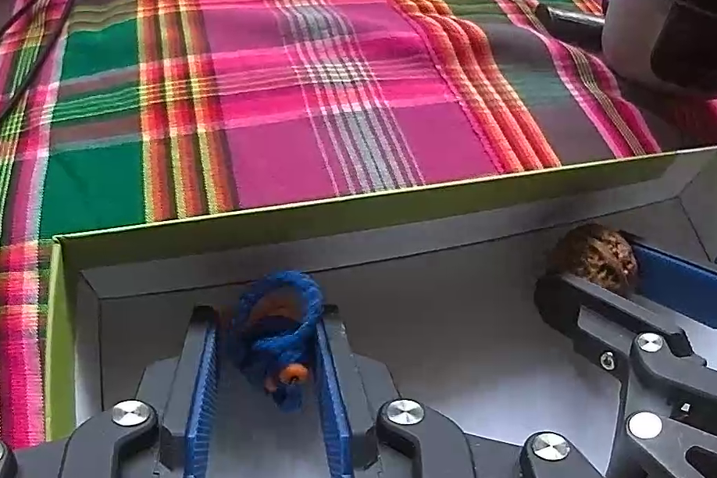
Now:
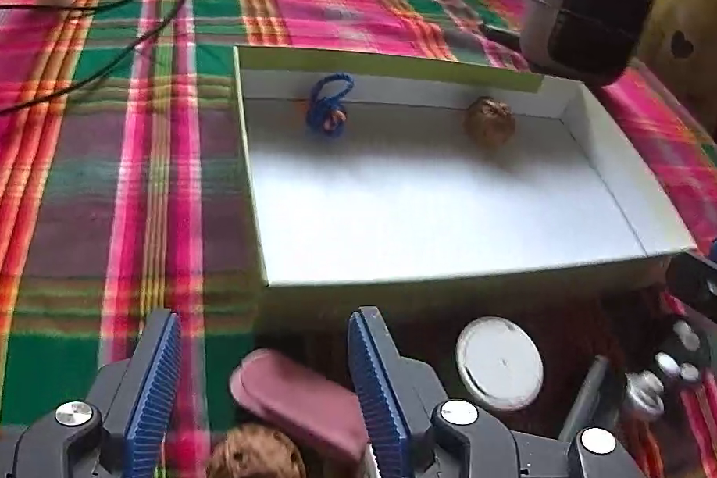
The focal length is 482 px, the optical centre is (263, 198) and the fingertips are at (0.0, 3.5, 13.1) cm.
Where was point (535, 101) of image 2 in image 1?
[650, 188]
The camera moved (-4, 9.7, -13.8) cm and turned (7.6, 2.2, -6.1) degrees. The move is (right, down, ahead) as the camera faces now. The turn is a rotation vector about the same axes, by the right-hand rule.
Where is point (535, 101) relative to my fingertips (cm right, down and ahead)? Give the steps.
In image 1: (650, 188)
Lens distortion: too large to triangulate
Depth by eye ≈ 28.5 cm
Right of the camera ≈ 18.5 cm
Down from the camera ≈ -6.6 cm
From the fingertips = (right, down, depth) - fingertips = (18.5, -6.6, 28.5) - (0.0, 3.5, 13.1) = (18.5, -10.1, 15.4) cm
Between the fingers? no
